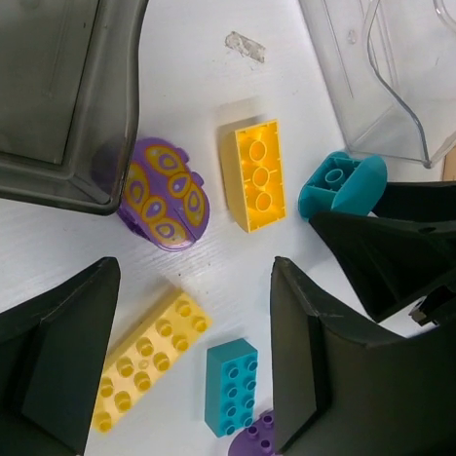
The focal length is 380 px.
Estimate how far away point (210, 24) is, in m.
0.21
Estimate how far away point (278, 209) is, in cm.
24.4
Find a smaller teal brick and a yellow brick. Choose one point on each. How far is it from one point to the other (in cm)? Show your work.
Smaller teal brick: at (232, 361), depth ≈ 26.2 cm
Yellow brick: at (175, 322), depth ≈ 24.0 cm
Offset across the image ≈ 4.9 cm
Depth offset = 26.2 - 24.0 = 2.2 cm
Distance = √(offset across the image² + depth offset²) = √(4.9² + 2.2²) = 5.4 cm
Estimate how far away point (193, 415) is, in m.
0.28
